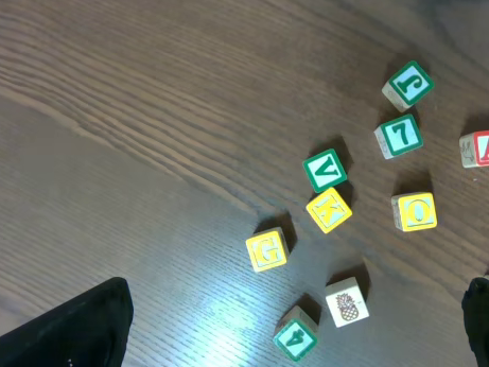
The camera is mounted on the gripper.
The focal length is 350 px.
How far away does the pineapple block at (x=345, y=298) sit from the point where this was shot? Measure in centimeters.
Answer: 29.7 cm
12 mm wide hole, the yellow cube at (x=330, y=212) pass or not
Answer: no
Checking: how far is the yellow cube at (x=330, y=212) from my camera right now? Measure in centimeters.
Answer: 29.9 cm
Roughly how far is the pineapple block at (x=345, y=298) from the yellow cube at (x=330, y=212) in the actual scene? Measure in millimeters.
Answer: 75 mm
